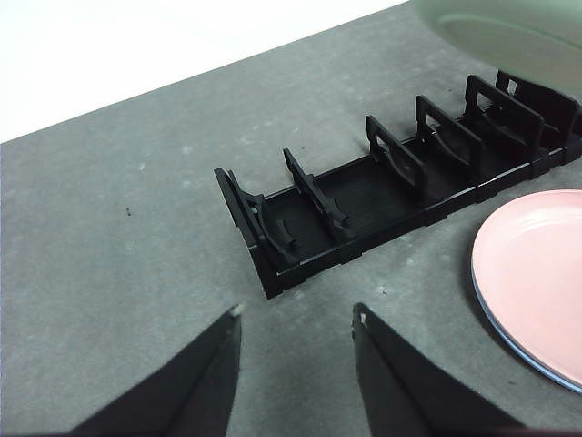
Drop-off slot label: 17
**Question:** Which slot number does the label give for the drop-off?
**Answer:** Slot 17

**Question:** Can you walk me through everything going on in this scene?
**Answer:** A black rack with upright dividers sits on a grey tabletop, with a round pink plate beside it, partly cut off by the right edge. A pale green, smooth-edged item fills the top right corner, close to the camera. Two blurry dark gripper fingers reach in from the bottom.

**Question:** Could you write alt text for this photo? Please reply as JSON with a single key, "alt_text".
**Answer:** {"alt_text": "A black slotted rack and a pink plate on a grey surface, with a pale green item at the top right and dark gripper fingers at the bottom."}

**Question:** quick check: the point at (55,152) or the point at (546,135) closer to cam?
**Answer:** the point at (546,135)

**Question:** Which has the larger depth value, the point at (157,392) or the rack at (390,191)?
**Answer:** the rack at (390,191)

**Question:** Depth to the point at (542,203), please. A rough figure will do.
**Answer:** 39 centimetres

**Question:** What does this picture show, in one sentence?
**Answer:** It shows a gripper's view of a grey table holding a black divided rack and a pink plate, with part of a pale green item overhead.

